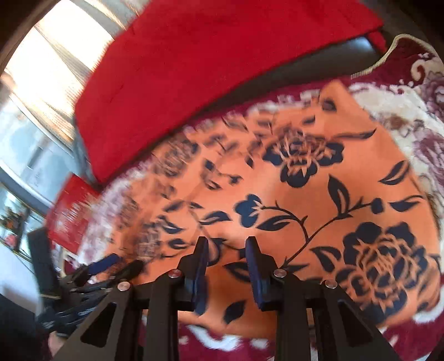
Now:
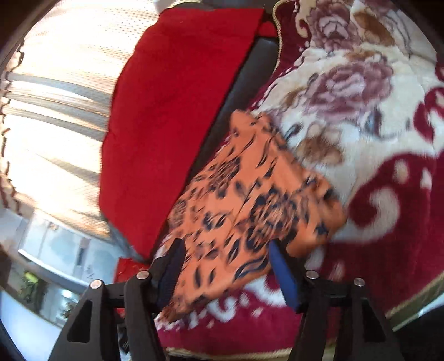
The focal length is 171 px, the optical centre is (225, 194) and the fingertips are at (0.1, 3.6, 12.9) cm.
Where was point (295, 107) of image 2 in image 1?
[403, 136]
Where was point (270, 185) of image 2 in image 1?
[399, 221]
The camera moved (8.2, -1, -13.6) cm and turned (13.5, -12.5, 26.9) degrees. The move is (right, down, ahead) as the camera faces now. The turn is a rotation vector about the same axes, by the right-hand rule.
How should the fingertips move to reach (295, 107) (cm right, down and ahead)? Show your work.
Same point in image 1: (403, 136)
Lens distortion: too large to triangulate
Depth by eye ≈ 23.2 cm
Right of the camera ≈ 11.3 cm
Down from the camera ≈ -14.0 cm
From the fingertips = (right, down, depth) - fingertips = (11.3, -14.0, 23.2) - (0.1, 3.6, 12.9) = (11.2, -17.6, 10.3) cm
If I closed now, would that point be between the fingertips? no
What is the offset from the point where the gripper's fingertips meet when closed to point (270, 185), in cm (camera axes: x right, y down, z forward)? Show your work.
Same point in image 1: (399, 221)
Lens distortion: too large to triangulate
Depth by eye ≈ 16.6 cm
Right of the camera ≈ 4.6 cm
Down from the camera ≈ -1.0 cm
From the fingertips = (right, down, depth) - fingertips = (4.6, -1.0, 16.6) - (0.1, 3.6, 12.9) = (4.5, -4.6, 3.7) cm
If I closed now, would that point be between the fingertips? no
